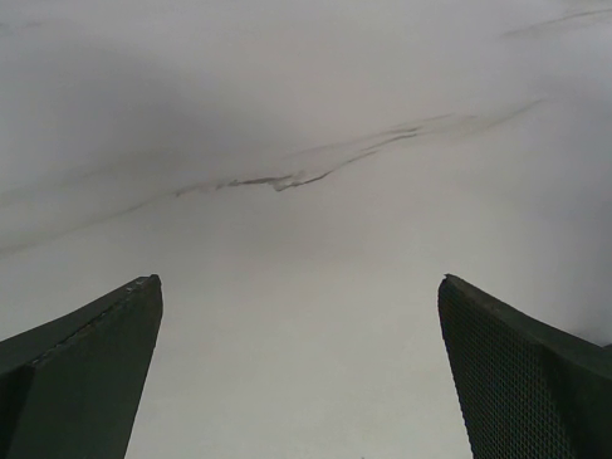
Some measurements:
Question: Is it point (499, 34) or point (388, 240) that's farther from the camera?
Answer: point (499, 34)

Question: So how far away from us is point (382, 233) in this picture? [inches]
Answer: 10 inches

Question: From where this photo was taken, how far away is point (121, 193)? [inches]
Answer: 9 inches

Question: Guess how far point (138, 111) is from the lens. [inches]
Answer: 9 inches

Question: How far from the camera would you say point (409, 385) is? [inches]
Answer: 10 inches

